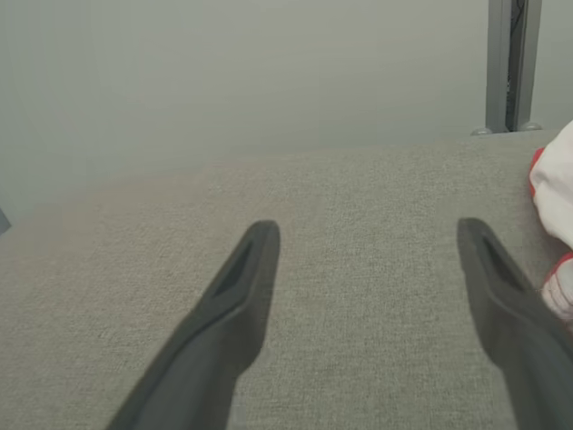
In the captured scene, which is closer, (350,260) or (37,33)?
(350,260)

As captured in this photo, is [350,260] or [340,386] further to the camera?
[350,260]

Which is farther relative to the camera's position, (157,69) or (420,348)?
(157,69)

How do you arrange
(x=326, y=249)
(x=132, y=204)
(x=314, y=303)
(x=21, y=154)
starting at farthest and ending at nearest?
(x=21, y=154)
(x=132, y=204)
(x=326, y=249)
(x=314, y=303)

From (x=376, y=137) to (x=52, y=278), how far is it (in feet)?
1.606

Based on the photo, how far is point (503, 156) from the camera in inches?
13.08

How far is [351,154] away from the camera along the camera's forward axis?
401 mm

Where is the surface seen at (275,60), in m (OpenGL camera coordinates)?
(-0.015, 0.226, -0.659)

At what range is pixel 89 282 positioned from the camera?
1.042ft

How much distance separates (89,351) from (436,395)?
18.3cm

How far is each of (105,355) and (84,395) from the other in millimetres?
24

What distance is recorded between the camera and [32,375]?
0.849 feet

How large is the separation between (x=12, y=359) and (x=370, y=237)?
0.210 metres

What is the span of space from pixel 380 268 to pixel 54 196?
2.706 feet

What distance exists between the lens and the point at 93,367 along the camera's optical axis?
250mm

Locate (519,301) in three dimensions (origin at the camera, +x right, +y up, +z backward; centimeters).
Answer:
(4.0, -1.5, -7.2)

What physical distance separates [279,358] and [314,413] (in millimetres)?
35

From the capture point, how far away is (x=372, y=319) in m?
0.222

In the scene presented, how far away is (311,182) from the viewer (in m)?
0.363

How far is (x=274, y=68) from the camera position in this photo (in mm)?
666

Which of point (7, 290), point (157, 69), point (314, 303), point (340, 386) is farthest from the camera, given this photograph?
point (157, 69)

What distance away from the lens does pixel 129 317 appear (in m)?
0.274

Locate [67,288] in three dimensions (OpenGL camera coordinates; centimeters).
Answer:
(-13.8, -4.7, -31.8)
